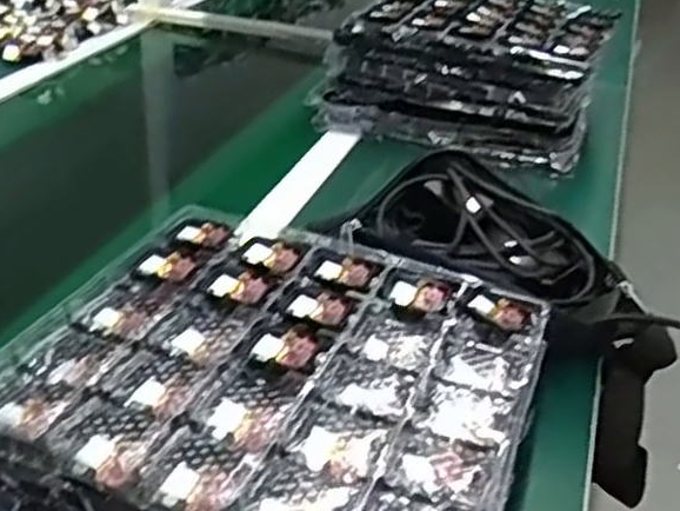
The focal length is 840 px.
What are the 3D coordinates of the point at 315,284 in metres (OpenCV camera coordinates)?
(-0.016, 0.020, 0.569)

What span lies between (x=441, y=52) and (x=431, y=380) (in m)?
0.535

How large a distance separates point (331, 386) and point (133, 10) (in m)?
1.062

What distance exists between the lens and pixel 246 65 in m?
1.679

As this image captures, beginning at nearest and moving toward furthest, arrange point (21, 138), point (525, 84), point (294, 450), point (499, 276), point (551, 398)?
1. point (294, 450)
2. point (499, 276)
3. point (551, 398)
4. point (525, 84)
5. point (21, 138)

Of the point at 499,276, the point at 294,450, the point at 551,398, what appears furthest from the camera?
the point at 551,398

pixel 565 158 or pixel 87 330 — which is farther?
pixel 565 158

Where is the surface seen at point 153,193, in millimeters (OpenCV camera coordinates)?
(-351, -116, 1569)

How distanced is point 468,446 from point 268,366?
4.80 inches

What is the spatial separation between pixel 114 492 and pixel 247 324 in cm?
14.9

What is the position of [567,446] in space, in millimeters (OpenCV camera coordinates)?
(178, 150, 656)

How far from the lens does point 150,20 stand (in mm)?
1370

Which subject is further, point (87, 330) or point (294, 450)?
point (87, 330)

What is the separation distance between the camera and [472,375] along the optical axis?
1.669 ft

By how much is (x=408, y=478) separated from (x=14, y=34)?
3.235ft

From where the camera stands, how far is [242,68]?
1.682 metres

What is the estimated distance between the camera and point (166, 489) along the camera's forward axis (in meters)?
0.430

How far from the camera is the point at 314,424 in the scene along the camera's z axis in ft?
1.511

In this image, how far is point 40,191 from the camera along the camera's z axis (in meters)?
1.503

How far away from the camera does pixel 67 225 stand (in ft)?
5.053

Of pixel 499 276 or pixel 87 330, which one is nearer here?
pixel 87 330

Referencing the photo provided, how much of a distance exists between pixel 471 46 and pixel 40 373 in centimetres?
62.8

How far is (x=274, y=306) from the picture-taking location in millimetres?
540
